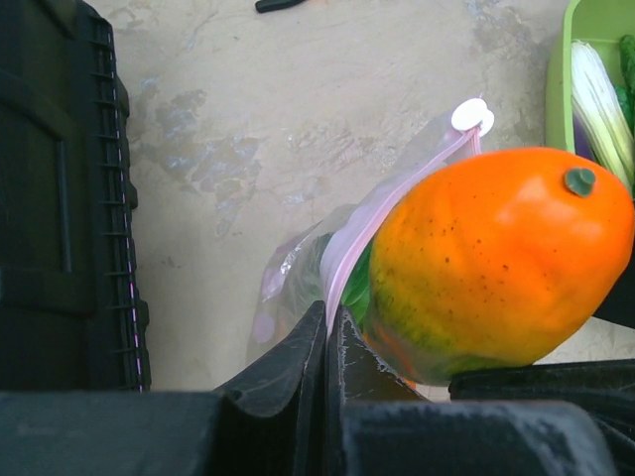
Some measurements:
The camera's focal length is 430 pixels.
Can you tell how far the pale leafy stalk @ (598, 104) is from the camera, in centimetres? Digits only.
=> 45.5
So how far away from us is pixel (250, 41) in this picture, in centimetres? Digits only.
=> 50.7
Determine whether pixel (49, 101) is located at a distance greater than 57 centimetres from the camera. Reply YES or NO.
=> NO.
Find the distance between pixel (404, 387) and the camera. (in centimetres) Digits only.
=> 7.5
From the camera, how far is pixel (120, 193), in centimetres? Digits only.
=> 34.4
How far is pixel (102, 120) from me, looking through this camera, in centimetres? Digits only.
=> 35.6
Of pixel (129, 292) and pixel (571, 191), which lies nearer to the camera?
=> pixel (571, 191)
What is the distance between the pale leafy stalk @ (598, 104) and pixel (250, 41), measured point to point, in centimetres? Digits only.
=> 40.6
